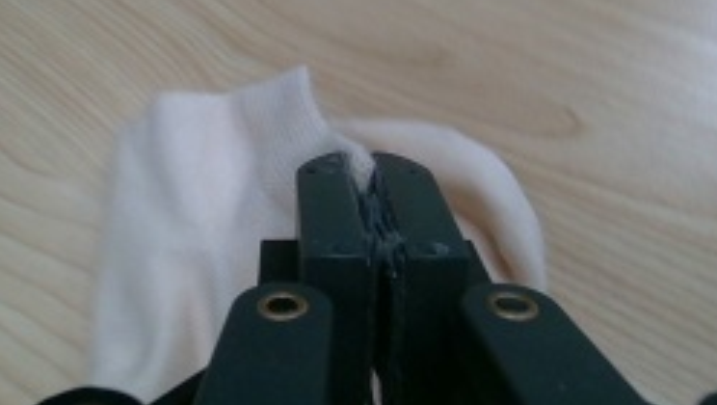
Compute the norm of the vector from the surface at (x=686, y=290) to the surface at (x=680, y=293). Going straight from the surface at (x=686, y=290) to the surface at (x=680, y=293) covers 0.002 meters.
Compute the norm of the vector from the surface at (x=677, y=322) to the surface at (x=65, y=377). Going straight from the surface at (x=677, y=322) to the surface at (x=65, y=377) covers 0.137 meters.
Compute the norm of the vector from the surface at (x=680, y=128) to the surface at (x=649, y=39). Going straight from the surface at (x=680, y=128) to the surface at (x=649, y=39) covers 0.032 meters.
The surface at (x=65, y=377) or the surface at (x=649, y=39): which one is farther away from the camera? For the surface at (x=65, y=377) versus the surface at (x=649, y=39), the deeper object is the surface at (x=649, y=39).
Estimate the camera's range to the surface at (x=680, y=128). The distance from the camera to the surface at (x=680, y=128) is 0.173 meters.
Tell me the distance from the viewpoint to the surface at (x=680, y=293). The estimated depth of the surface at (x=680, y=293) from the camera is 0.151 meters.
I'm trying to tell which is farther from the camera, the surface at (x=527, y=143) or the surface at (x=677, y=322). Comparing the surface at (x=677, y=322) and the surface at (x=527, y=143), the more distant object is the surface at (x=527, y=143).
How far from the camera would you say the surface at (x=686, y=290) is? The z-distance from the camera to the surface at (x=686, y=290) is 0.151 meters.
